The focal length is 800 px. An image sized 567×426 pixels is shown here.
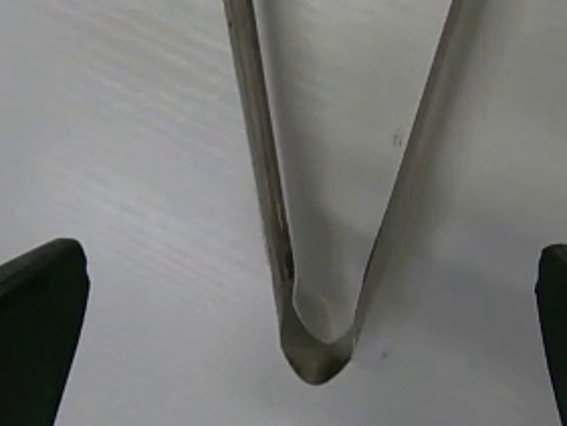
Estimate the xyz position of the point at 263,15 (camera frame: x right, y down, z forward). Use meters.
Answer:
(-0.005, -0.054, 0.214)

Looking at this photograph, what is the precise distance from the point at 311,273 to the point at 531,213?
0.064m

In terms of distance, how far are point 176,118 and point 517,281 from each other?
0.106m

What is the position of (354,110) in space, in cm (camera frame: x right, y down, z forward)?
(1.9, -2.8, 21.5)

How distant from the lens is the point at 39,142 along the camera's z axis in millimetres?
241

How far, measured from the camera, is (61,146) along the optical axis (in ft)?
0.785

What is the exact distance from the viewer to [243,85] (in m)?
0.220

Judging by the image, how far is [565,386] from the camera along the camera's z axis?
12.9cm

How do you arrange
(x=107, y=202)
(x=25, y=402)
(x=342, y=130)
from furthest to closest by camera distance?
1. (x=107, y=202)
2. (x=342, y=130)
3. (x=25, y=402)

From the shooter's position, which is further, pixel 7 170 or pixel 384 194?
pixel 7 170

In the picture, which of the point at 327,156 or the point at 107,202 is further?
the point at 107,202

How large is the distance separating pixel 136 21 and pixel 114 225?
0.061m

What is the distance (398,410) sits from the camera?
234 mm

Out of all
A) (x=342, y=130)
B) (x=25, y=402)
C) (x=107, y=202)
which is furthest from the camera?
(x=107, y=202)

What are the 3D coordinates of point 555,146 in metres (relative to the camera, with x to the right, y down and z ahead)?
(0.072, -0.018, 0.204)

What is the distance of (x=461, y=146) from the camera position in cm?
21.0

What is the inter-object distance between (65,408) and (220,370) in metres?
0.055

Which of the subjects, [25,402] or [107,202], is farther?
[107,202]

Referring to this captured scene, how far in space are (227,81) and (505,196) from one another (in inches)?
3.27

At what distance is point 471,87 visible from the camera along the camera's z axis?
0.206m

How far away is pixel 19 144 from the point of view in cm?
24.2

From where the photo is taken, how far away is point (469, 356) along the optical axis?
224 millimetres

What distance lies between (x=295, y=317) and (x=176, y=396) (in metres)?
0.048
